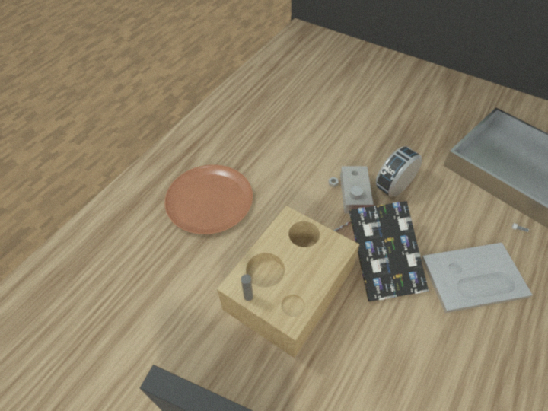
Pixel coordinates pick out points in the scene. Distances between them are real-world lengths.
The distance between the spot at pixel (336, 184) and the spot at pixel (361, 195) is 7cm.
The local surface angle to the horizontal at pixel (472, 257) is 0°.
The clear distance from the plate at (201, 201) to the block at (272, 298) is 7cm.
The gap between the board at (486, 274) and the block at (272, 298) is 11cm.
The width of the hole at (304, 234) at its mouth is 5cm.
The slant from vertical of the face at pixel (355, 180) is 90°.
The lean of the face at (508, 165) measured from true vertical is 90°.
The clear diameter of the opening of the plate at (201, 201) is 15cm.
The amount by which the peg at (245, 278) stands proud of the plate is 5cm.
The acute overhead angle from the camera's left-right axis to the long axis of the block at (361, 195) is 89°.
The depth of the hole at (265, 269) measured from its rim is 2cm.
